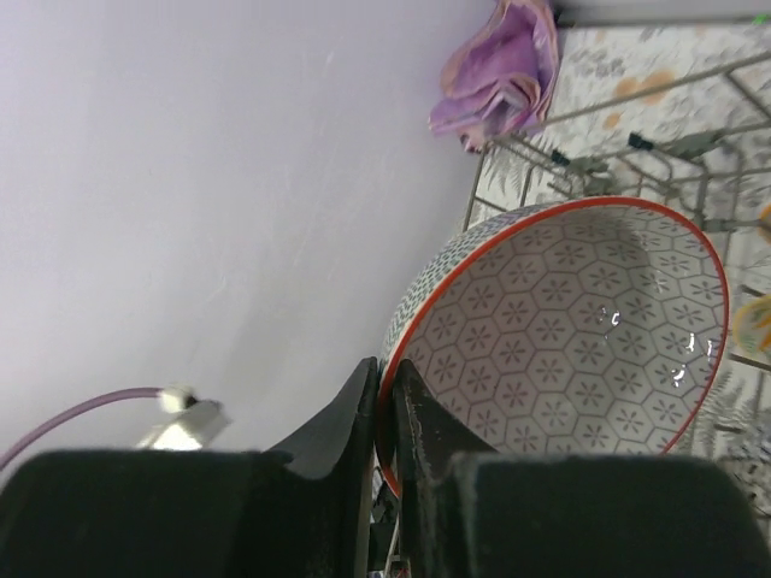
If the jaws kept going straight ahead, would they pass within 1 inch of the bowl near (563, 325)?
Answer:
No.
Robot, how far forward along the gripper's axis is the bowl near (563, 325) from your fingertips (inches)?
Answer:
0.8
